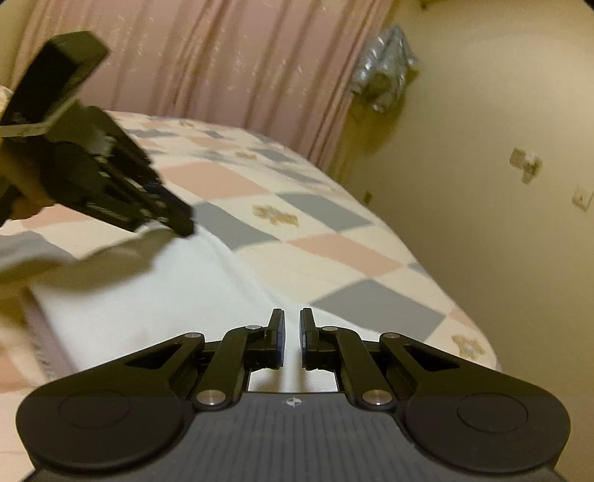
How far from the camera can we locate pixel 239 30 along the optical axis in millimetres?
1415

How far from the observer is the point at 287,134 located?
76.11 inches

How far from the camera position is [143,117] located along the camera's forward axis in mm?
1083

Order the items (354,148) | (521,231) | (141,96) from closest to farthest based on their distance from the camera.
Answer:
(521,231) < (141,96) < (354,148)

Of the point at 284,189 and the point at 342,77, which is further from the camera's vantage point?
the point at 342,77

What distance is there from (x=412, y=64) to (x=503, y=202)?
1.277m

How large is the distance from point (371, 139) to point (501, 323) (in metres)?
1.655

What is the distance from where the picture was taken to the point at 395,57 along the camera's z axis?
152.5 cm

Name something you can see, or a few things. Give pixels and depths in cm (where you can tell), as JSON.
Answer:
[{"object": "pink curtain", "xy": [222, 73], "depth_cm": 155.7}, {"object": "folded white ribbed garment", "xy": [166, 298]}]

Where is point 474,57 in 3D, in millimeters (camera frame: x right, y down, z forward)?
(1144, -1206, 1220)

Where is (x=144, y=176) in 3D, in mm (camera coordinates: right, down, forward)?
(-145, -63, 230)

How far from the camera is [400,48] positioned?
1.530 meters

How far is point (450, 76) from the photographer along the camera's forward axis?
4.667 ft

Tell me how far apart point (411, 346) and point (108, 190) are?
23.1 cm

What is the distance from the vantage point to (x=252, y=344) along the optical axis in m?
0.093

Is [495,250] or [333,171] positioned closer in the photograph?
[495,250]

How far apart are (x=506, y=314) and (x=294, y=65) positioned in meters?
2.001

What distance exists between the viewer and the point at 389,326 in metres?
0.353
